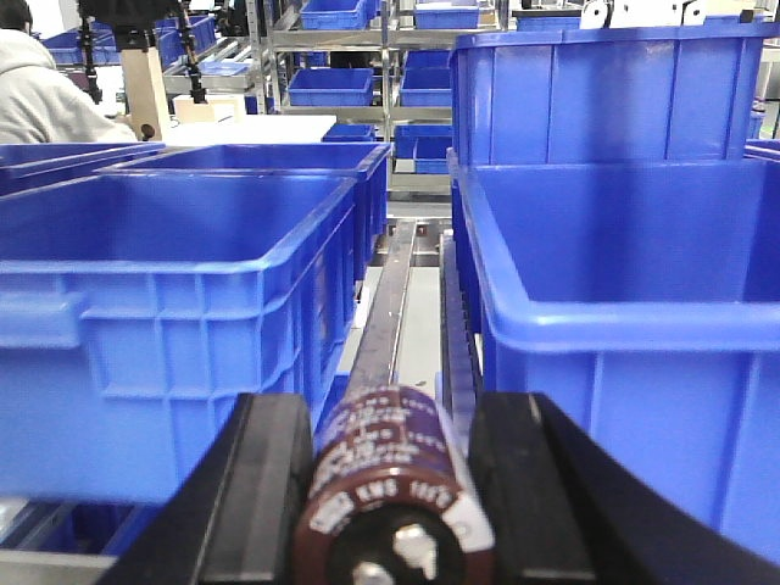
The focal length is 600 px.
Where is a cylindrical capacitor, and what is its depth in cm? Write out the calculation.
Position in the image: (393, 495)
Endpoints: (311, 484), (472, 484)
Size in pixels = 472 − 311 = 161 px
Physical size ≈ 2.5 cm
Depth = focal length × physical size ÷ size in pixels = 600 × 2.5 ÷ 161 = 9.3 cm
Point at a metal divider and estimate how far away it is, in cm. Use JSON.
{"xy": [404, 293], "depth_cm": 75.0}
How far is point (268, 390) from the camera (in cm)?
38.5
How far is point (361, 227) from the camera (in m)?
0.768
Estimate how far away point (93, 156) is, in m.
0.923
